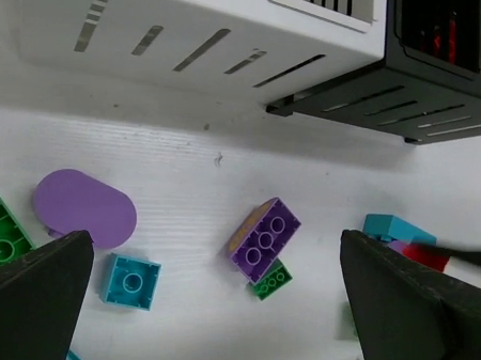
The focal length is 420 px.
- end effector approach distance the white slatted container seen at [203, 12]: 0.11 meters.
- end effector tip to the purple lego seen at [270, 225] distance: 0.18 meters.
